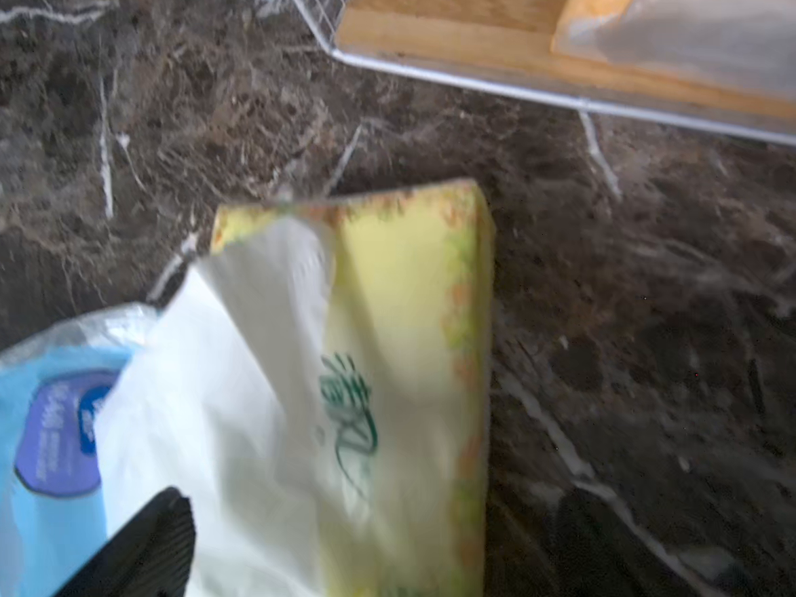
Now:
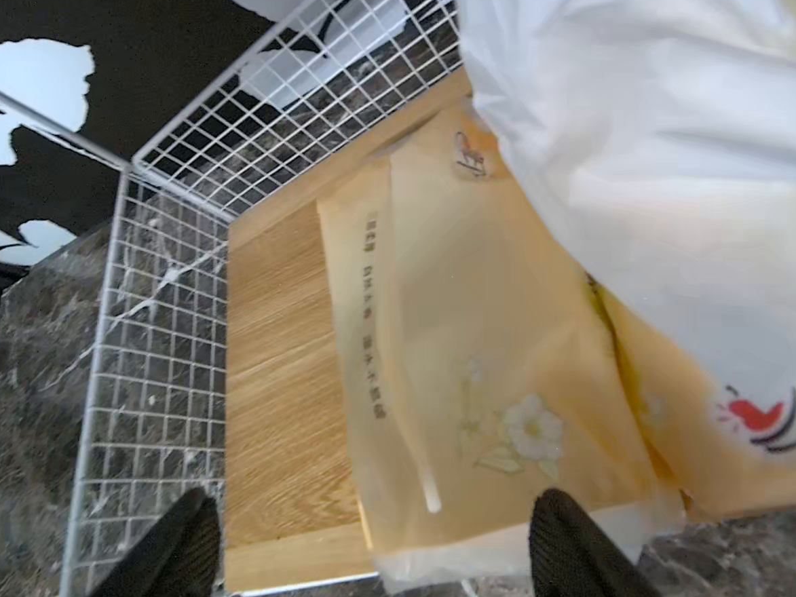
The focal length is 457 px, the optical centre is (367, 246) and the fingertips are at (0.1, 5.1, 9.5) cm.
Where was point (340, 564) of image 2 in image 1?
[484, 56]
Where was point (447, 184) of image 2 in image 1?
out of view
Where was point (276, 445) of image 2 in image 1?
out of view
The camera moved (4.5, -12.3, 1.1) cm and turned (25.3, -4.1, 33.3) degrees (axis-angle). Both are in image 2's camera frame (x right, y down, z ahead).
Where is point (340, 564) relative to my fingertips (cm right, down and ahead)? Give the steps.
Match in image 1: (484, 56)
Lens distortion: small, but non-square pixels can throw off triangulation
Depth ≈ 17.9 cm
Right of the camera ≈ -1.0 cm
Down from the camera ≈ 11.6 cm
From the fingertips = (right, down, depth) - fingertips = (-1.0, 11.6, 17.9) - (0.1, 5.1, 9.5) = (-1.1, 6.5, 8.4) cm
Between the fingers? no
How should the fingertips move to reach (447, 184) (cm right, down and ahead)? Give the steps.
Match in image 1: out of view, so can't triangulate
Depth ≈ 13.6 cm
Right of the camera = (x - centre x) · depth / focal length = (447 - 367) · 13.6 / 457 = 2.4 cm
Down from the camera = (y - centre y) · depth / focal length = (184 - 246) · 13.6 / 457 = -1.8 cm
From the fingertips = (right, down, depth) - fingertips = (2.4, -1.8, 13.6) - (0.1, 5.1, 9.5) = (2.3, -6.9, 4.1) cm
Between the fingers? no
